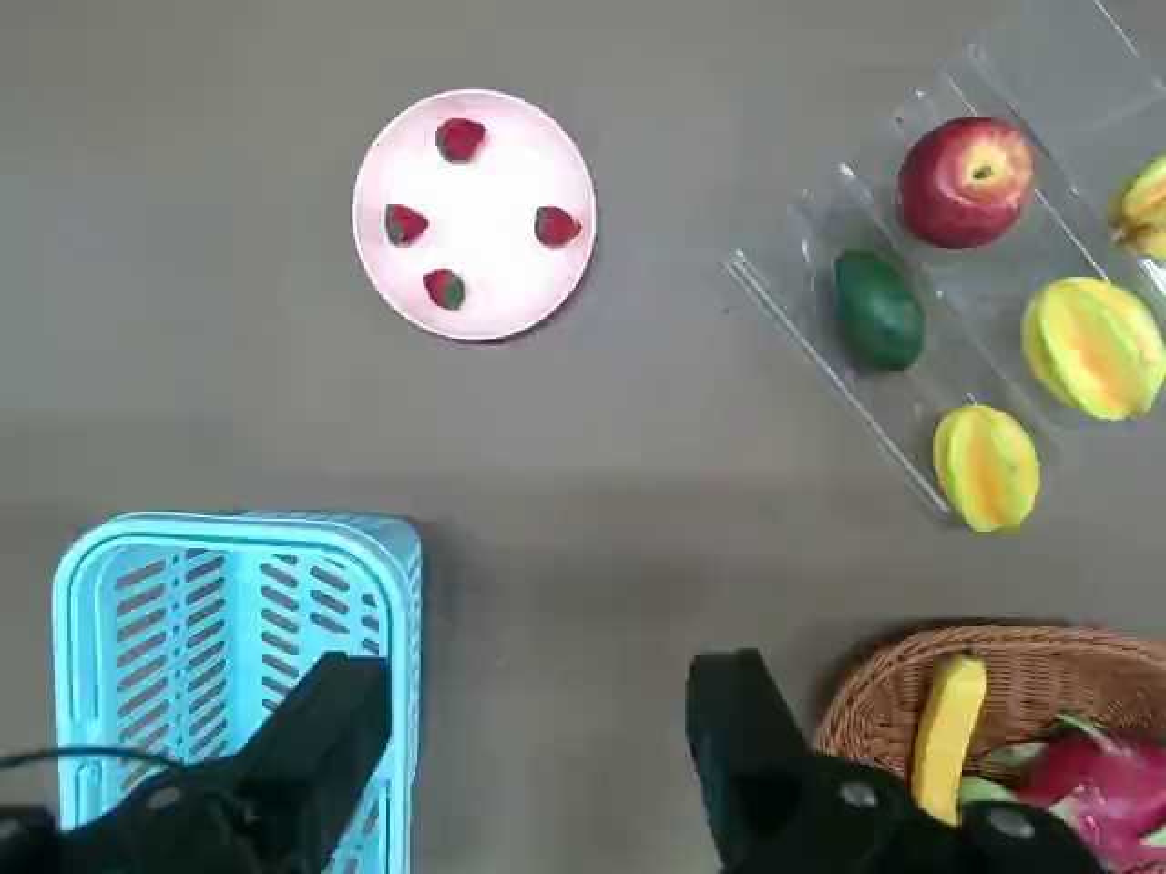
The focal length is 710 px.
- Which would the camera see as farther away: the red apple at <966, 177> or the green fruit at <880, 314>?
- the green fruit
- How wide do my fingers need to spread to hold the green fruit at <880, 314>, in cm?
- 6 cm
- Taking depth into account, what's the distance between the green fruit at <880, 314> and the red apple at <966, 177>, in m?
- 0.11 m
